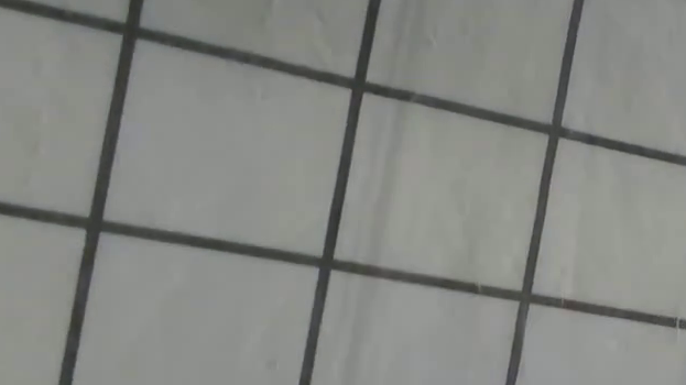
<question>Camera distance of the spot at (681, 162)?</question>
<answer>23.6cm from the camera.</answer>
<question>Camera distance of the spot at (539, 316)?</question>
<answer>22.9cm from the camera.</answer>
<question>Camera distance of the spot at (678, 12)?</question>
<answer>23.6cm from the camera.</answer>
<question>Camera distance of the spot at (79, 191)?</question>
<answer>21.1cm from the camera.</answer>
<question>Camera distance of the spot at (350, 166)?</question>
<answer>22.1cm from the camera.</answer>
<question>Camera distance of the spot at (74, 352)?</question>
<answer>21.1cm from the camera.</answer>
